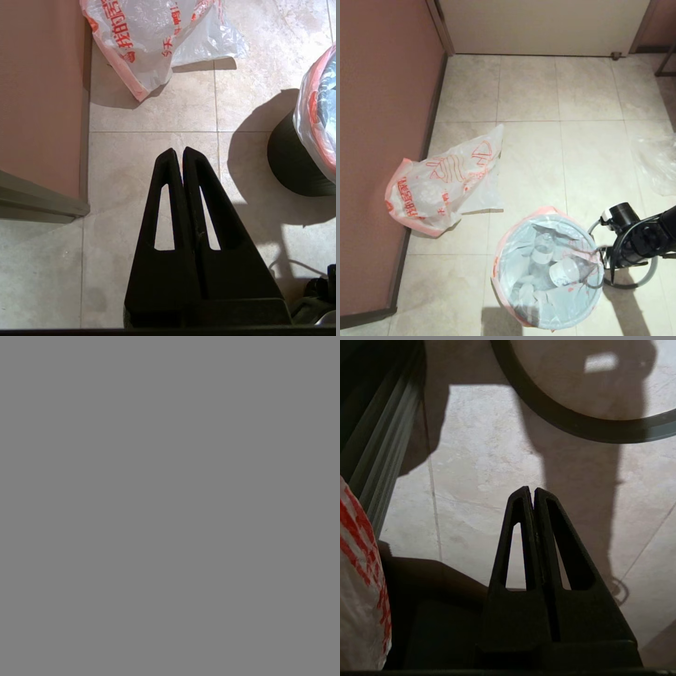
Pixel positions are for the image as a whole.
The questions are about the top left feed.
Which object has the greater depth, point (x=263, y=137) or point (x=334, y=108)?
point (x=263, y=137)
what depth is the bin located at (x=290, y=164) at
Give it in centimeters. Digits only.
61.7
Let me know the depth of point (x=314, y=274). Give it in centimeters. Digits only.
68.9
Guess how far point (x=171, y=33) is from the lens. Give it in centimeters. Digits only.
56.6
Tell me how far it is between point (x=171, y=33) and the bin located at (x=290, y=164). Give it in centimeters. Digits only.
33.8
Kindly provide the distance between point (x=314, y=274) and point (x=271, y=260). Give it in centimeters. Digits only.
9.9
